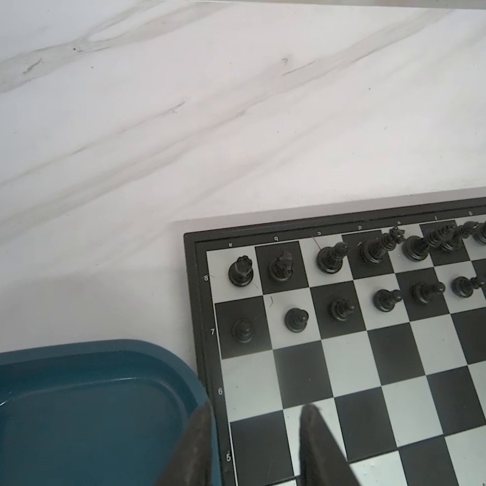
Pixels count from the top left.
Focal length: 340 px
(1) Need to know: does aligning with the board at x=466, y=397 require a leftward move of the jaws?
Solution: no
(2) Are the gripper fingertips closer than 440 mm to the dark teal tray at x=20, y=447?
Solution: yes
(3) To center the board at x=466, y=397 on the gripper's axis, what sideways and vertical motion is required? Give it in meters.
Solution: Right by 0.152 m and down by 0.118 m.
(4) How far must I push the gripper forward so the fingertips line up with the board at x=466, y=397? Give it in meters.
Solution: 0.103 m.
